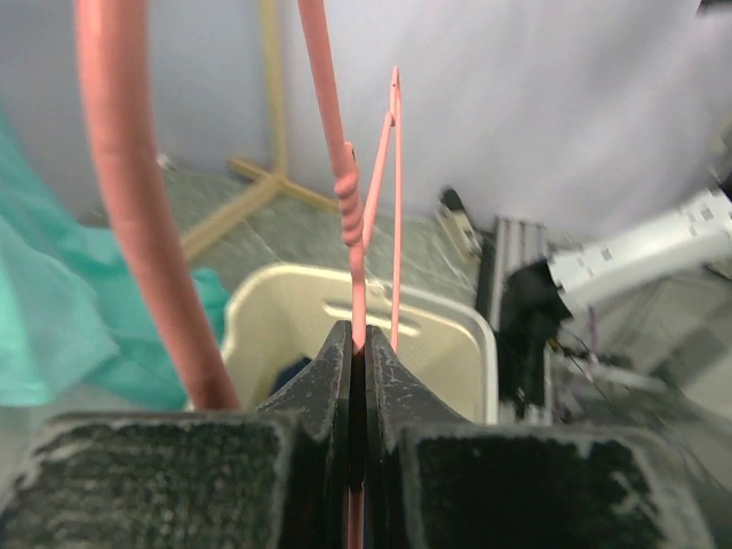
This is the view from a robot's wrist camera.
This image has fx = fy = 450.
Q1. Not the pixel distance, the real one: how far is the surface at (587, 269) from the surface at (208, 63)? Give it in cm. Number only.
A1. 70

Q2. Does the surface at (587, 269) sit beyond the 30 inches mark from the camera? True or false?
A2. false

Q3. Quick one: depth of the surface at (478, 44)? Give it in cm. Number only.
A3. 65

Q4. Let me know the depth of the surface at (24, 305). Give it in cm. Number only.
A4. 28

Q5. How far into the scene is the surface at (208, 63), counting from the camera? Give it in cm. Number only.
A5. 78

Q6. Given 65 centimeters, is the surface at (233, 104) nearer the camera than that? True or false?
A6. false

